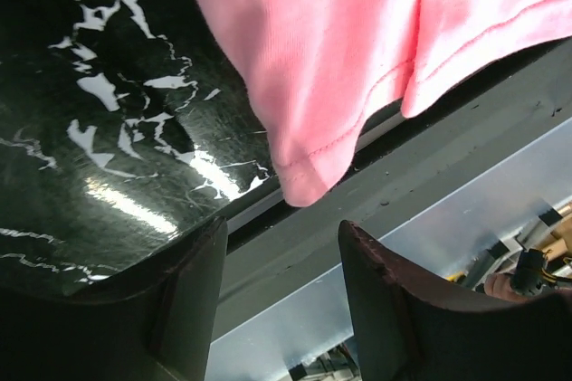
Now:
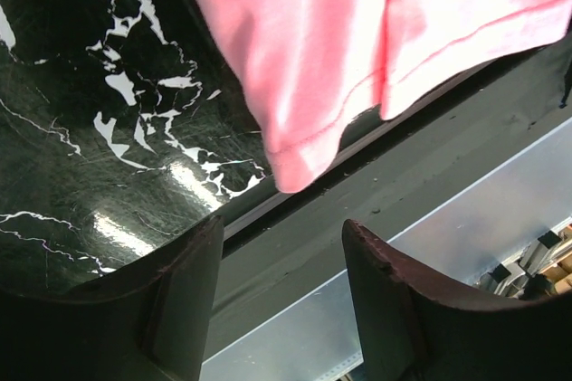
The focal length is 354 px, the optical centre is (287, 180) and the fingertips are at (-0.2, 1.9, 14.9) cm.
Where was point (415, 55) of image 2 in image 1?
[449, 46]
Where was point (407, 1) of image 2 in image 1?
out of view
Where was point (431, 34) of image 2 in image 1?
[470, 22]
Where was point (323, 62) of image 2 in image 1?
[344, 61]
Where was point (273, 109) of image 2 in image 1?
[285, 118]
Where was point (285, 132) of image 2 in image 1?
[296, 143]
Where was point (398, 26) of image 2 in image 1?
[435, 14]
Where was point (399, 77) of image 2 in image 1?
[429, 72]
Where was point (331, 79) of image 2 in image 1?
[353, 80]
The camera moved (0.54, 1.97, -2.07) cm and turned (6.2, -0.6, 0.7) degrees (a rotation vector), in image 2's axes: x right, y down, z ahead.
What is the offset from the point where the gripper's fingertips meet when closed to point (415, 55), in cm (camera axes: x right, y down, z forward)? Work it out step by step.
In image 1: (449, 46)
Lens distortion: small
Corrected for the turn = (449, 46) rotated by (-6.2, 0.6, -0.7) degrees = (446, 86)
Parallax in x = 446 - 415 = 31 px
Pixels from centre = 446 - 287 = 159 px
Depth = (focal length × move right - pixels from centre × move ahead) / parallax = (354 × 0.54 - 159 × (-2.07)) / 31 = (191.16 - (-329.13)) / 31 = 520.29 / 31 = 16.8 cm
Right of the camera = (x - centre x) × depth / focal length = (415 - 287) × 16.8 / 354 = 6.1 cm
Down from the camera = (y - centre y) × depth / focal length = (55 - 180) × 16.8 / 354 = -5.9 cm
From the fingertips = (right, down, depth) - fingertips = (6.1, -5.9, 16.8) - (-0.2, 1.9, 14.9) = (6.3, -7.8, 1.9) cm
If I closed now, would that point be between the fingertips? no
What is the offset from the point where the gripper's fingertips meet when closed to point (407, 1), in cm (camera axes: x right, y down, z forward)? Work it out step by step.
In image 1: out of view, so can't triangulate
Depth by eye ≈ 14.1 cm
Right of the camera = (x - centre x) × depth / focal length = (407 - 287) × 14.1 / 354 = 4.8 cm
Down from the camera = (y - centre y) × depth / focal length = (1 - 180) × 14.1 / 354 = -7.1 cm
From the fingertips = (right, down, depth) - fingertips = (4.8, -7.1, 14.1) - (-0.2, 1.9, 14.9) = (5.0, -9.0, -0.8) cm
If I closed now, would that point be between the fingertips? no
